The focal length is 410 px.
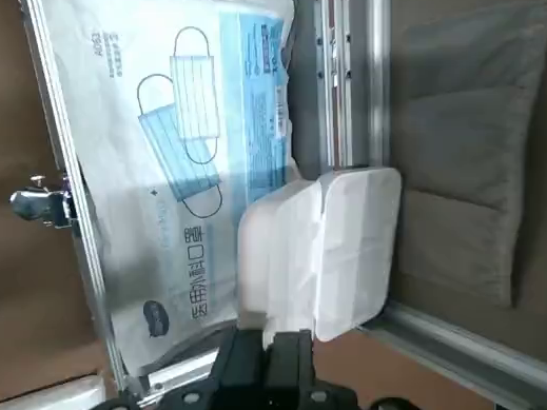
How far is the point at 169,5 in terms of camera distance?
0.227 metres

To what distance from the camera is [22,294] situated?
0.991 feet

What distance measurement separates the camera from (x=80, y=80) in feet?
0.710

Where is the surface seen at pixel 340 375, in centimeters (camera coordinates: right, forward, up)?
(8.4, 49.0, -21.1)

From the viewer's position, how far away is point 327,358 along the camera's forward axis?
0.474 m

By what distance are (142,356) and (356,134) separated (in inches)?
7.79

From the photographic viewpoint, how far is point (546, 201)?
194 mm

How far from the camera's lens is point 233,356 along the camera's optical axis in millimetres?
123

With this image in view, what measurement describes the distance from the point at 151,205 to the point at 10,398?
0.668 ft

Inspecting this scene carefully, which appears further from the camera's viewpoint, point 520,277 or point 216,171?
point 216,171

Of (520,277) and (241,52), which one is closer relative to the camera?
(520,277)

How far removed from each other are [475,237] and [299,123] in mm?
140

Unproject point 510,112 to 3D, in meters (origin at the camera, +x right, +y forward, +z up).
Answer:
(0.119, 0.200, 0.047)

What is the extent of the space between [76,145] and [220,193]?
0.087 meters

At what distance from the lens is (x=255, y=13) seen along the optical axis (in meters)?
0.251

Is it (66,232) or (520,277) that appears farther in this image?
(66,232)

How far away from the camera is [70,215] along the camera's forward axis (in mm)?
203
